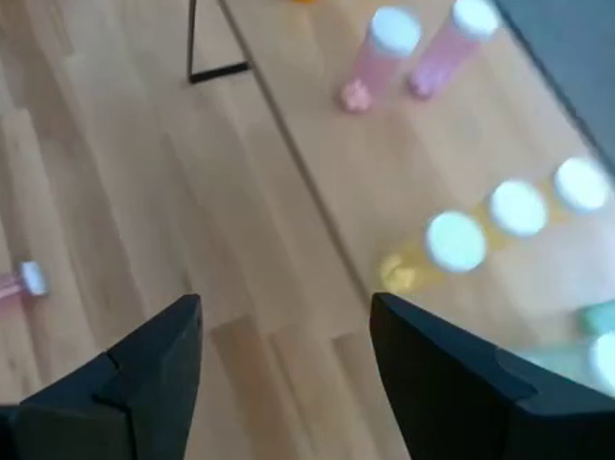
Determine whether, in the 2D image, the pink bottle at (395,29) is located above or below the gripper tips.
In the 2D image, the pink bottle at (395,29) is above the gripper tips.
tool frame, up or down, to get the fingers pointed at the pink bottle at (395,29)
Move up.
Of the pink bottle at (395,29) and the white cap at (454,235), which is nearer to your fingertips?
Closer one's the white cap.
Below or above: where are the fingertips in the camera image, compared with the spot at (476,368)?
The fingertips appear above the spot at (476,368) in the camera image.
